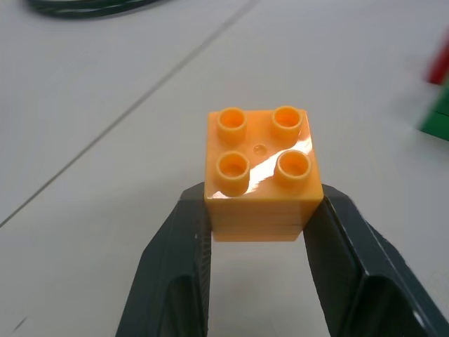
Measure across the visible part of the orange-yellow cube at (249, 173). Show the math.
Actual span ≈ 3.3 cm
Edges: (205, 173), (318, 173)
Apparent span = 318 − 205 = 113 px
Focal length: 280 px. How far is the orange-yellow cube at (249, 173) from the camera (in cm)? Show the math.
Depth = focal length × actual span ÷ apparent span = 280 × 3.3 ÷ 113 = 8.2 cm
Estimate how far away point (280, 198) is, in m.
0.075
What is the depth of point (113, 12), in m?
0.353
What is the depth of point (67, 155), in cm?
19.7
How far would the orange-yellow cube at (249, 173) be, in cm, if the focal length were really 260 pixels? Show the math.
Depth = focal length × actual span ÷ apparent span = 260 × 3.3 ÷ 113 = 7.6 cm
